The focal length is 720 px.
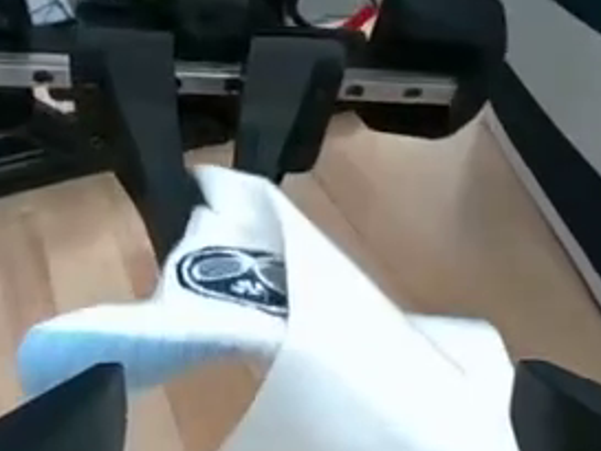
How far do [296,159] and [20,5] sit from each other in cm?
9.9

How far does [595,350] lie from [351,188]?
0.637 ft

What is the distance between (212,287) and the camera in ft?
0.481

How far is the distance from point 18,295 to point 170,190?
0.864 ft

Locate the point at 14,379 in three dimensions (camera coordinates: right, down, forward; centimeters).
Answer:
(-14.8, 7.9, 35.5)

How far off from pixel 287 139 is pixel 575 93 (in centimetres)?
17.7

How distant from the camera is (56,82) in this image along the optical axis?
0.752ft

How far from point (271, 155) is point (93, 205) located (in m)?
0.315

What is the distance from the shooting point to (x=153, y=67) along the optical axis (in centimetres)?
20.9

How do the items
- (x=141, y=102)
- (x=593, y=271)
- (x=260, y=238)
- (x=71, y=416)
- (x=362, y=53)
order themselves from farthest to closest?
(x=593, y=271)
(x=362, y=53)
(x=141, y=102)
(x=260, y=238)
(x=71, y=416)

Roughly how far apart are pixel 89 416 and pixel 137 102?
0.130 m

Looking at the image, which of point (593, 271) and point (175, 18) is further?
point (593, 271)

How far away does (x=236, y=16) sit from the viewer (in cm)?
23.2

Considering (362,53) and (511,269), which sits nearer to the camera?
(362,53)

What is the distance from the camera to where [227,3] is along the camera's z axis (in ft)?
0.762

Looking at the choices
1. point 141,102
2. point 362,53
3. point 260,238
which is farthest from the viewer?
point 362,53

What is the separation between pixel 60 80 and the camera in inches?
8.99

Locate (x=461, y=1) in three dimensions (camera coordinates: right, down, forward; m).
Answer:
(0.051, -0.071, 0.238)

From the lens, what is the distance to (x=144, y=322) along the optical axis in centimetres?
13.2

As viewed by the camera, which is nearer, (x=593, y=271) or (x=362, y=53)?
(x=362, y=53)

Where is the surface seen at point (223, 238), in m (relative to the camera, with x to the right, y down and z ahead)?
(-0.018, 0.003, 0.163)

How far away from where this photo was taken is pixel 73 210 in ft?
1.593

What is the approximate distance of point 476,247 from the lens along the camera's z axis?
426 mm
